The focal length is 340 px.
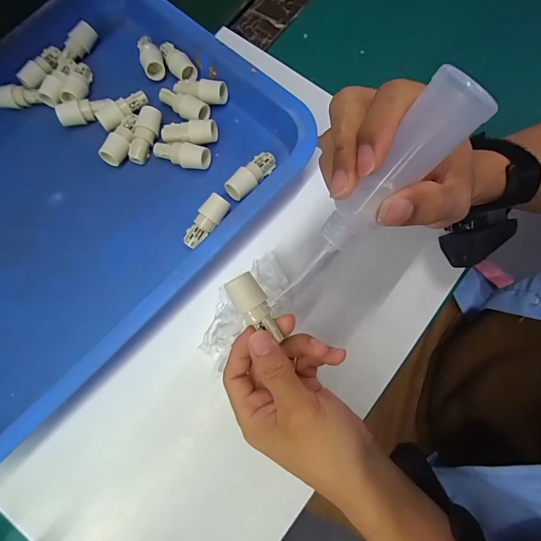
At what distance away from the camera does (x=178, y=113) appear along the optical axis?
344 millimetres

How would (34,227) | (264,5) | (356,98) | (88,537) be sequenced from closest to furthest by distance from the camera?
(356,98)
(88,537)
(34,227)
(264,5)

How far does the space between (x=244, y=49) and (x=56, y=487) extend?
1.551 ft

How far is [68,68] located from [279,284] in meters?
0.324

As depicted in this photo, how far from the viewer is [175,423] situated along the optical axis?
1.028ft

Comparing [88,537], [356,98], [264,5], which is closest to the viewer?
[356,98]

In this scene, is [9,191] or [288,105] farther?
[9,191]

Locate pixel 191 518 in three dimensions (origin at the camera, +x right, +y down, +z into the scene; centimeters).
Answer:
(-6.9, 21.7, 29.7)

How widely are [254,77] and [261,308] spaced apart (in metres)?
0.226

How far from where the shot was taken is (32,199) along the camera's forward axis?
1.120 ft

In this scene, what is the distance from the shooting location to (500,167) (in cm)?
24.2

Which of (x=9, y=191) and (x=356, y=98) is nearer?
(x=356, y=98)

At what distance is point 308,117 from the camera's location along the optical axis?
0.302 metres

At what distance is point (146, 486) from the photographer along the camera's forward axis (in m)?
0.301

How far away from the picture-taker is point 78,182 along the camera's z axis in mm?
337

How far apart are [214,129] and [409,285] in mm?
236

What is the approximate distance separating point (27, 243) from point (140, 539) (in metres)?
0.290

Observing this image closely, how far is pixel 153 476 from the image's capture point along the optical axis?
30.4 centimetres

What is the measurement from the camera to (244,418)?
224mm

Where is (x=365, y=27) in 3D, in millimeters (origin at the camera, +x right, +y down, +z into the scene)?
(110, -281, 391)

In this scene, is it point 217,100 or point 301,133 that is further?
point 217,100

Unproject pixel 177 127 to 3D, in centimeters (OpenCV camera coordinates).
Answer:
(-9.1, -14.0, 33.1)

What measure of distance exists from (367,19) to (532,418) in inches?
17.29
